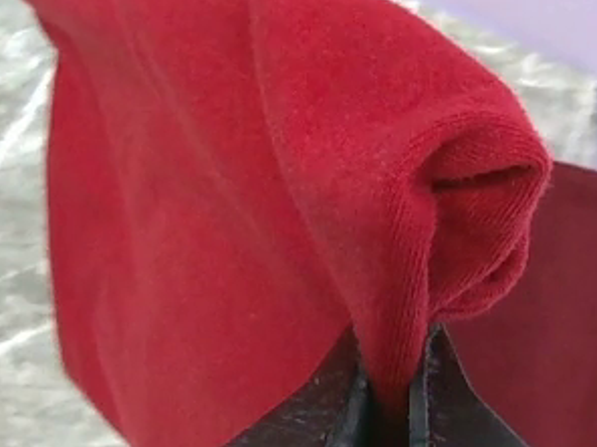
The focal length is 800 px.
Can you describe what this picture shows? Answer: A close-up of red fabric held up by a dark gripper, above a mottled grey and white surface.
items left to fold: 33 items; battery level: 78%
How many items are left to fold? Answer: There are 33 items left to fold.
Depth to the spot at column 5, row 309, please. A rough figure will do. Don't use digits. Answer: Three hundred ninety-seven millimetres.
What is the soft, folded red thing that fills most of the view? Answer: It is a piece of red cloth, possibly a garment.
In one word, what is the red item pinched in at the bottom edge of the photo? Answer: Gripper
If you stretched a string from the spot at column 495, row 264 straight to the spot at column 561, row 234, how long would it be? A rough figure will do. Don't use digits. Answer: Three hundred forty-four millimetres.
